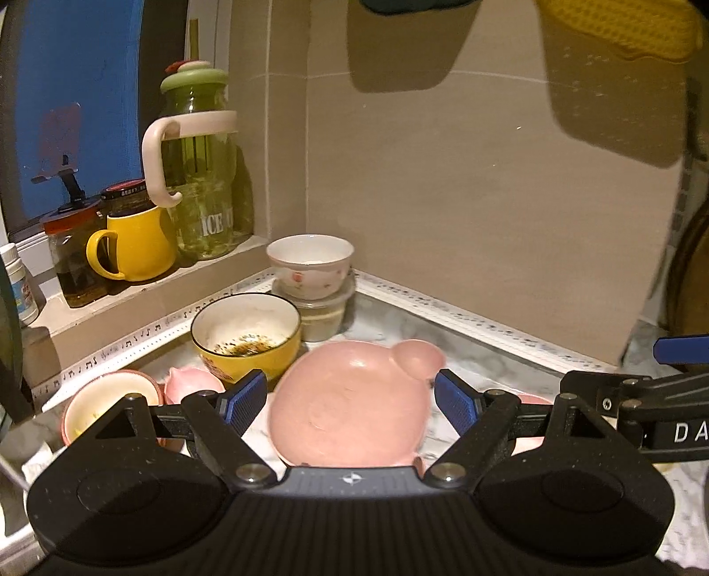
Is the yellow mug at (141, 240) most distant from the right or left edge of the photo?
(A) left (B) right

B

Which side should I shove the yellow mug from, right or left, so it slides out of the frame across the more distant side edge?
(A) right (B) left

B

